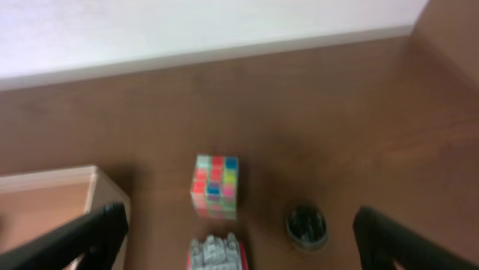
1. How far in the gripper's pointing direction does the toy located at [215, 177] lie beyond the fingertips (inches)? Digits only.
7.4
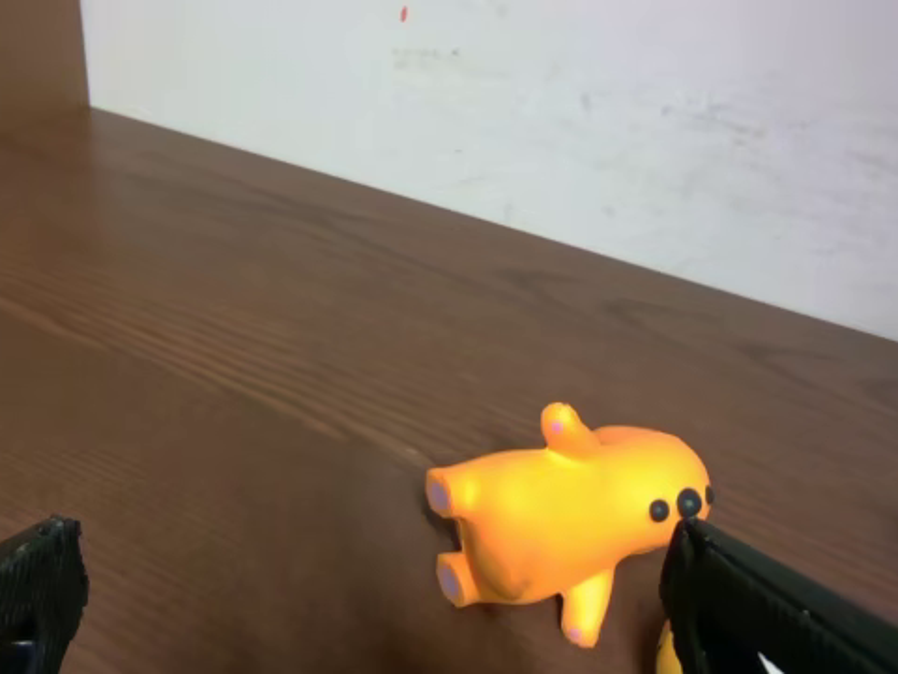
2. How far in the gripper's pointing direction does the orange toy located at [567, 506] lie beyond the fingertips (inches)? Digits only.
4.7
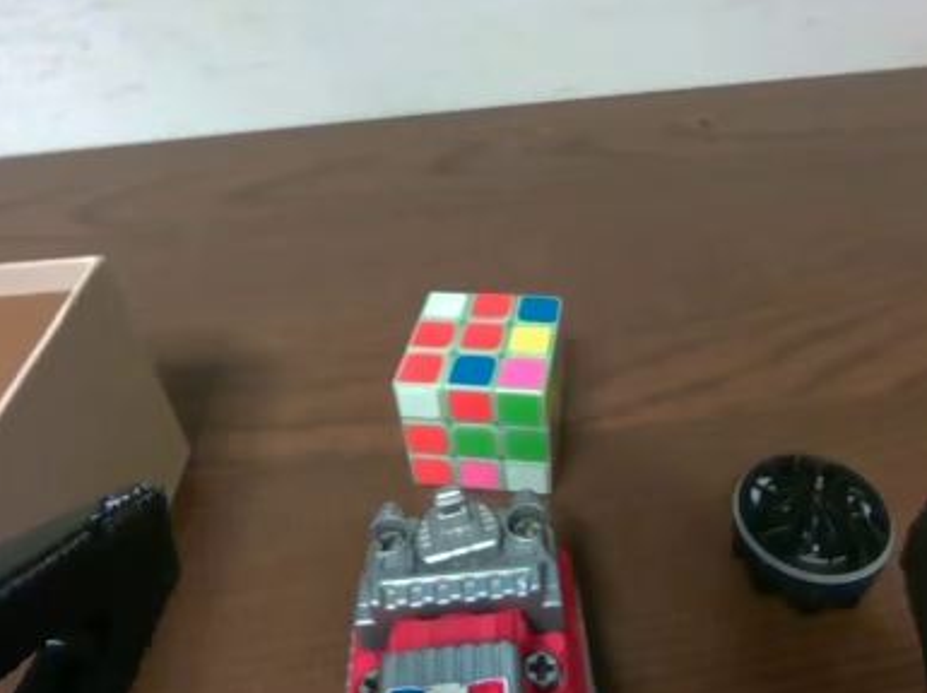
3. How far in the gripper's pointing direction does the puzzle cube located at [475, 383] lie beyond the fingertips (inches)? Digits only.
6.3
